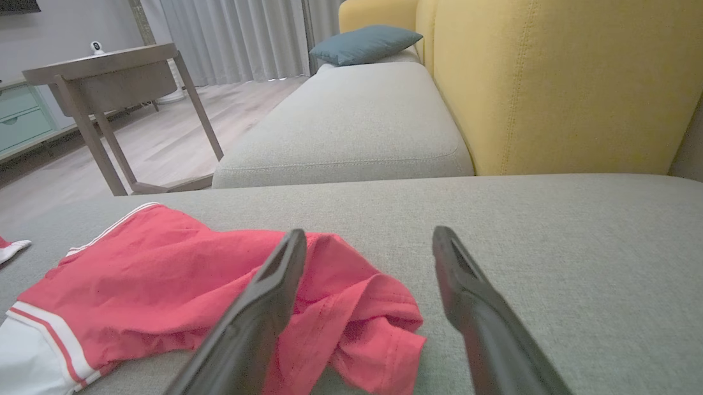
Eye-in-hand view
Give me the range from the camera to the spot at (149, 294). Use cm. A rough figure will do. 26 centimeters
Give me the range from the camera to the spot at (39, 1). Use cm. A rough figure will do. 230 centimeters
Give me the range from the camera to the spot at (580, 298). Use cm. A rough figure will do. 23 centimeters
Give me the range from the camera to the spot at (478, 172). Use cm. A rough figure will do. 63 centimeters
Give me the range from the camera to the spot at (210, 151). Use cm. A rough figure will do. 183 centimeters
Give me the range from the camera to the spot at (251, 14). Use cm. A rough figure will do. 349 centimeters
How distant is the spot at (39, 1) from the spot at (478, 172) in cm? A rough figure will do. 334 centimeters
